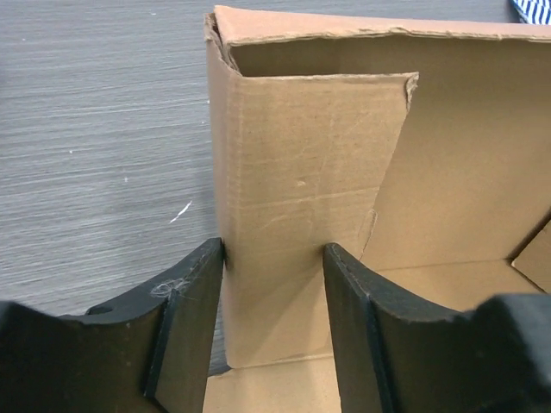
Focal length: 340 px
[request] How far would I have to move to get from pixel (386, 211) to the upright folded side wall seen at (302, 172) in a straight line in centimeters? Digits only.
[reply] 11.1
[request] camera to pixel (409, 163) distance pls
Answer in centimeters. Digits only.
[reply] 18.3
[request] Estimate the distance between the camera and the upright folded side wall seen at (302, 172). Answer in centimeters. Digits only.
[reply] 12.1
[request] Estimate the distance between the camera and pixel (530, 118). Answer in centimeters. Digits only.
[reply] 17.3
